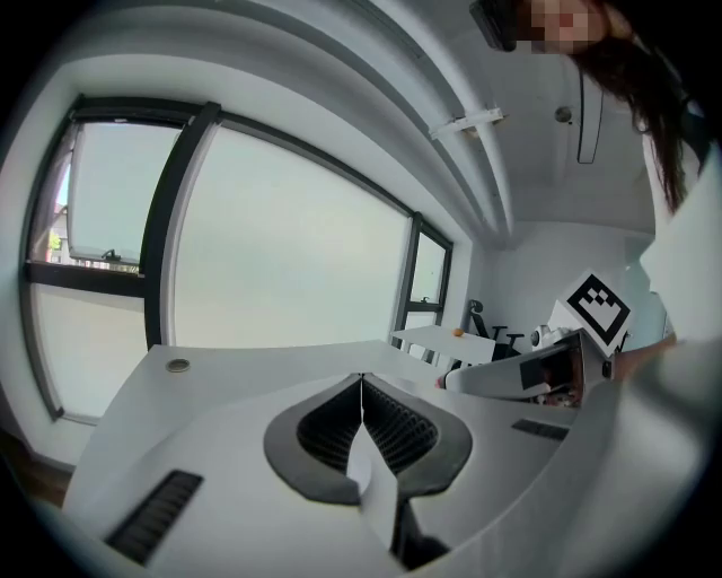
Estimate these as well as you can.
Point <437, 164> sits 41 in from the camera.
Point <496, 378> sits 4 in from the camera.
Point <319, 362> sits 20 in from the camera.
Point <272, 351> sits 20 in from the camera.
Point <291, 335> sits 37 in from the camera.
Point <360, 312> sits 50 in from the camera.
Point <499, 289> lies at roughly 90 in from the camera.
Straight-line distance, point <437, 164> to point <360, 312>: 50 in.
